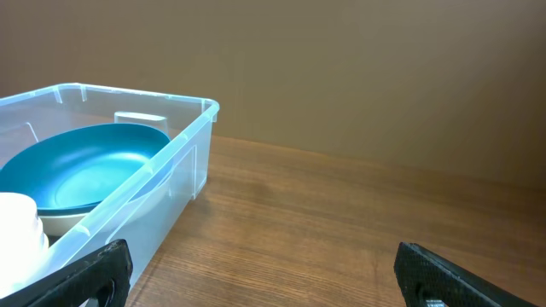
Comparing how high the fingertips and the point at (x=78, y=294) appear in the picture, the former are higher.
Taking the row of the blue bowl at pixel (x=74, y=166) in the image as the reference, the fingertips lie below it.
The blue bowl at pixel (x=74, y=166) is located 424 millimeters from the end effector's fingertips.
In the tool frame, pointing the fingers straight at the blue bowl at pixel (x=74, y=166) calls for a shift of 291 millimeters to the left and 116 millimeters down.
